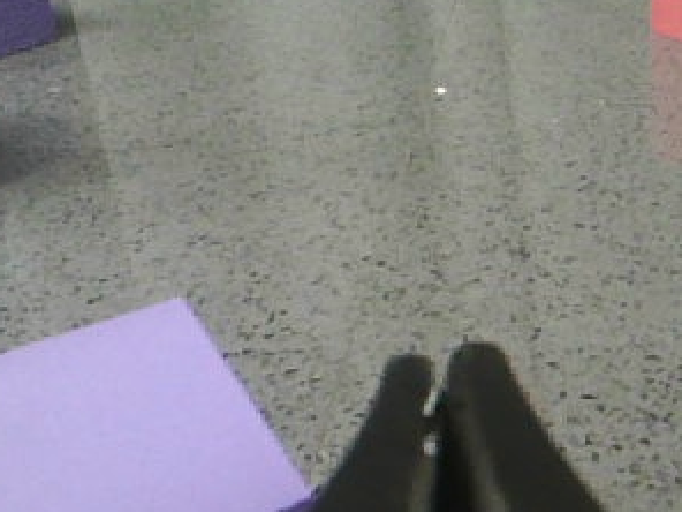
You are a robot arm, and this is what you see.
What is the depth value of the spot at 109,448? (in centimetres)
17.3 cm
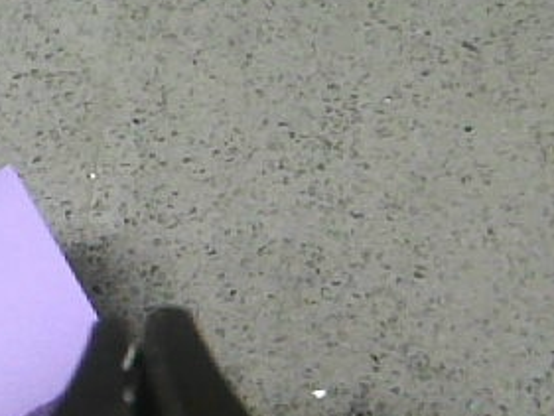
What is the depth value of the spot at 194,278? (in centimetres)
29.5 cm
